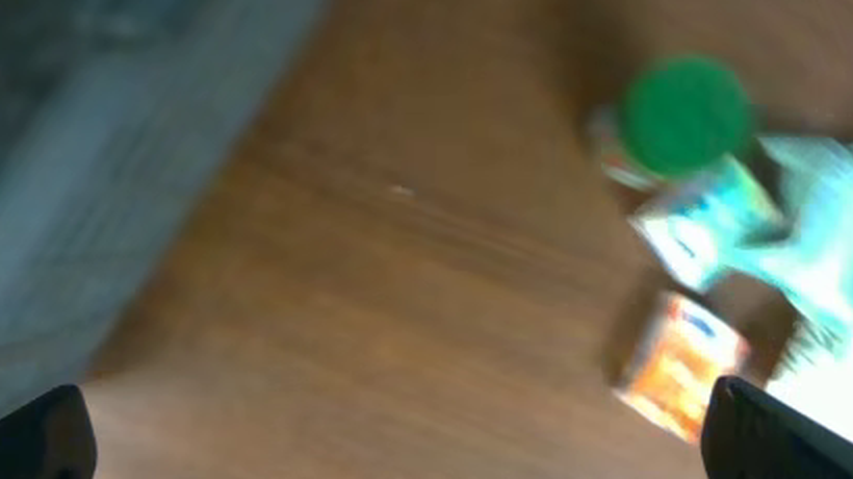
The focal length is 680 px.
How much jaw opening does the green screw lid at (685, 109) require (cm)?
7.2 centimetres

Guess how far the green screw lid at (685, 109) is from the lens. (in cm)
37.0 centimetres

